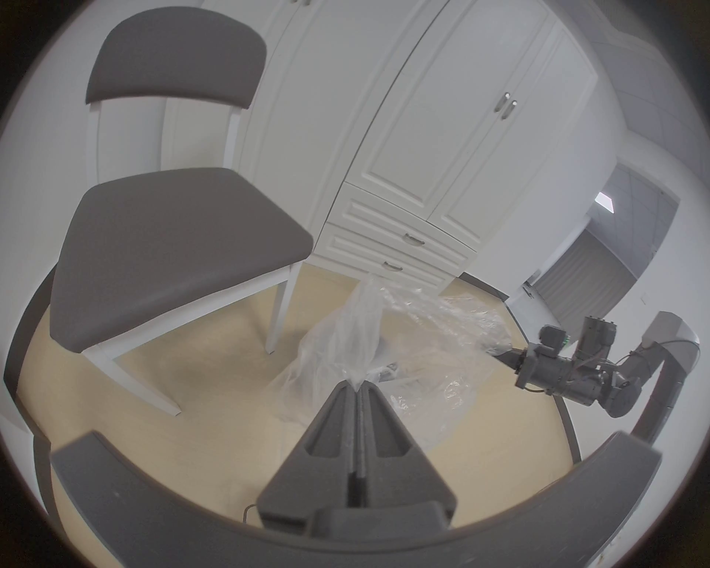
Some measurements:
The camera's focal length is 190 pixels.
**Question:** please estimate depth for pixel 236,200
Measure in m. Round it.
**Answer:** roughly 0.30 m

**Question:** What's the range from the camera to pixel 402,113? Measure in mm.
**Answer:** roughly 500 mm

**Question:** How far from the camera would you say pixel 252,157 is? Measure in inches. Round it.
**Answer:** roughly 23 in

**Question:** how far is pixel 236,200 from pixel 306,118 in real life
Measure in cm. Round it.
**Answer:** roughly 45 cm

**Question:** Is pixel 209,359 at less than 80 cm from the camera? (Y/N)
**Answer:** Y

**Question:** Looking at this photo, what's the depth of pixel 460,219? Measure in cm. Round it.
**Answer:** roughly 79 cm

